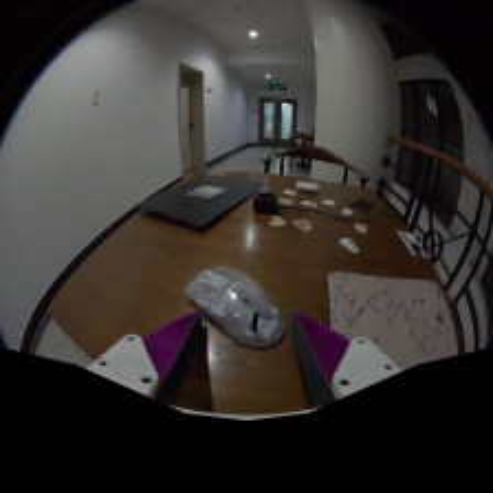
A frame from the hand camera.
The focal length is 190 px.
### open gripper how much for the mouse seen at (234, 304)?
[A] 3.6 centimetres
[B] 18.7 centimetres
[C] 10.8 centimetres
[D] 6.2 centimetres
D

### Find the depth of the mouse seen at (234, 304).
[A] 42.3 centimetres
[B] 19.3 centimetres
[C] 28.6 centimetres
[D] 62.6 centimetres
B

